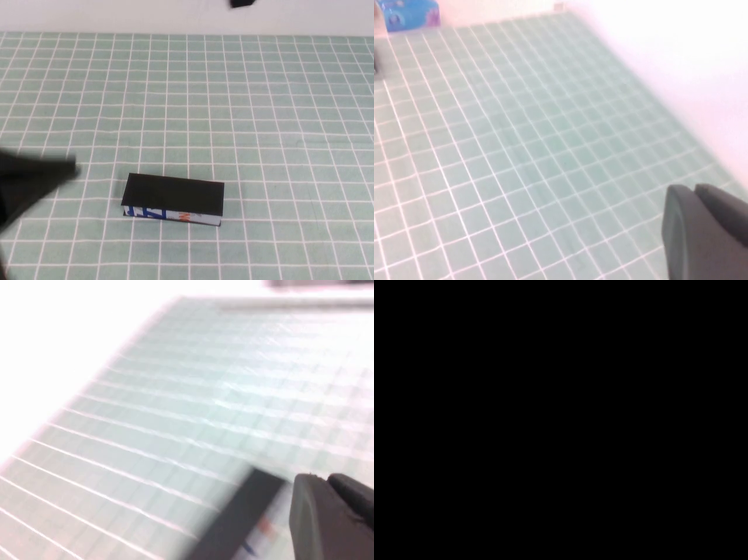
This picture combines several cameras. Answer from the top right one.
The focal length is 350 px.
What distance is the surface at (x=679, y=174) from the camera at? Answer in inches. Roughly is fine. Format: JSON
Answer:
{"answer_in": 29}
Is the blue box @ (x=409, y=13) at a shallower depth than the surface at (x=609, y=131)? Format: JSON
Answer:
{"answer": false}
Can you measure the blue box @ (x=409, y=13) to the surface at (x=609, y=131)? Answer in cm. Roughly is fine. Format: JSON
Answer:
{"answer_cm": 61}
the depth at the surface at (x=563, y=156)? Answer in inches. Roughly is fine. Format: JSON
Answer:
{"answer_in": 29}
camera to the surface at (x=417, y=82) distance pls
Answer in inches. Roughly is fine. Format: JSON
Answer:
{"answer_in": 32}
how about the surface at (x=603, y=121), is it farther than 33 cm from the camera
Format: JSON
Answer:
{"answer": true}
